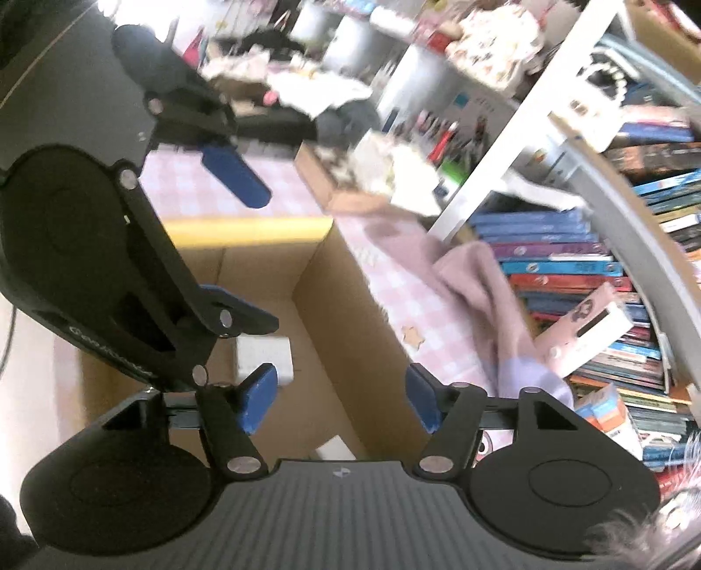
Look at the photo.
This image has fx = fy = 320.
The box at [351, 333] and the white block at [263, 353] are 3.1 inches apart.
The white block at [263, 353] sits 11.0 inches from the camera.
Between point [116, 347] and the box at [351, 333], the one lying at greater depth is the box at [351, 333].
